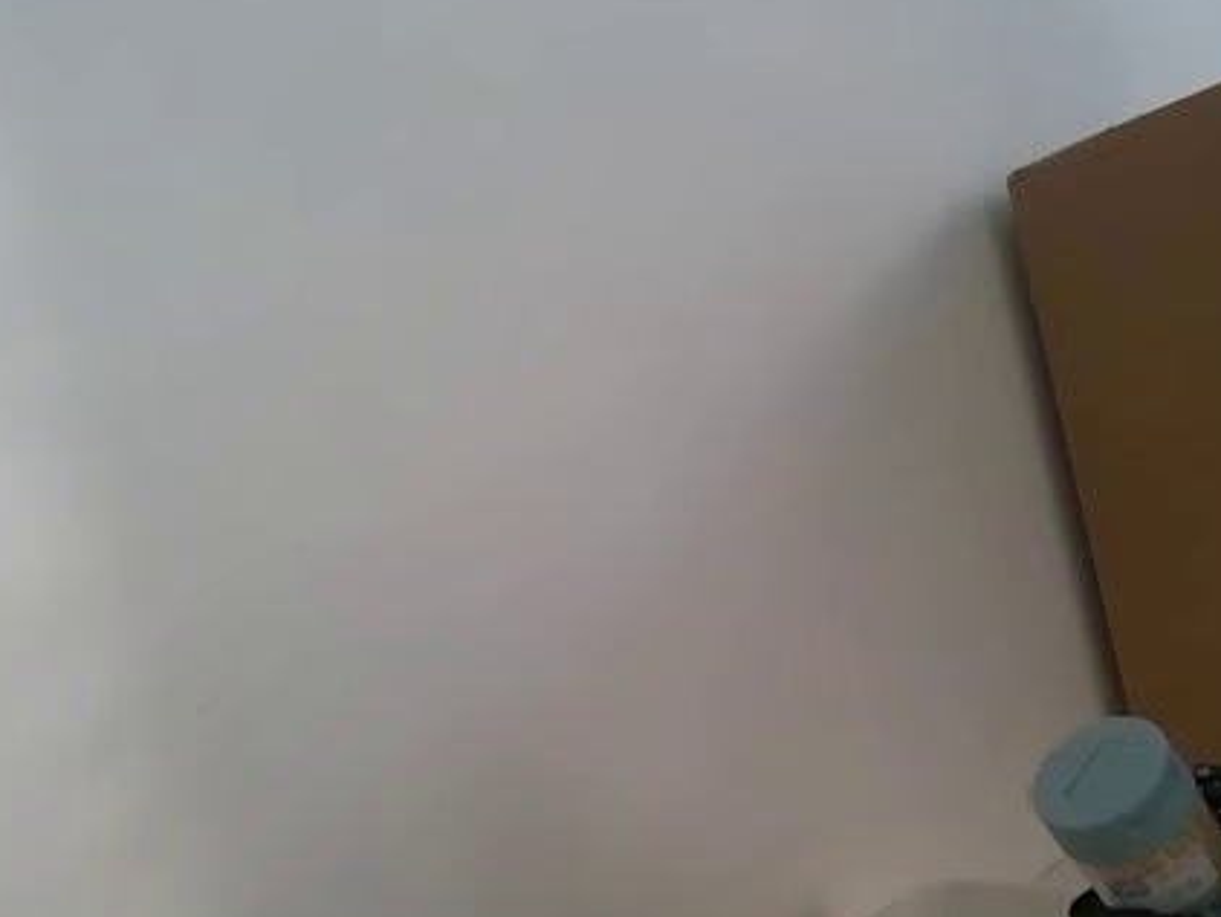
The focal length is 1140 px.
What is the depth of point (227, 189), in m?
0.474
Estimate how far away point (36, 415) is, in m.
0.426
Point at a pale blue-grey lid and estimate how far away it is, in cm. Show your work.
Location: (1115, 794)
Endpoints: (1053, 836), (1173, 750)
Apparent size = √((1173 - 1053)² + (836 - 750)²) = 148 px
Physical size ≈ 4.9 cm
Depth = focal length · physical size / apparent size = 1140 · 4.9 / 148 = 37.7 cm
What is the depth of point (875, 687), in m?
0.738
